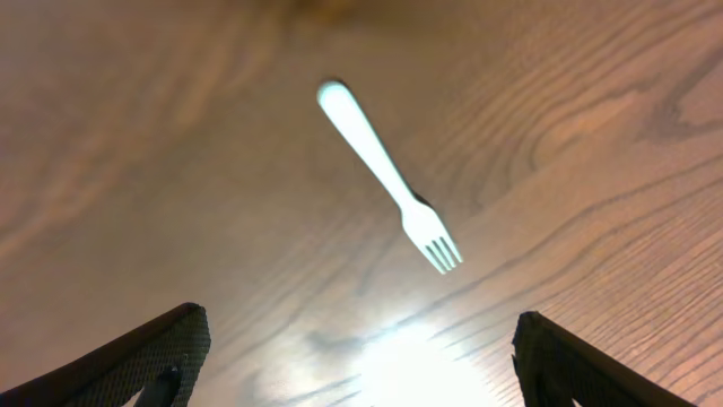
From the tips of the fingers, how far forward along the approach axis is the pale plastic utensil located at [425, 230]? Use millimetres. Just the number. 169
Should you shift left or right to be lined up with the pale plastic utensil located at [425, 230]? right
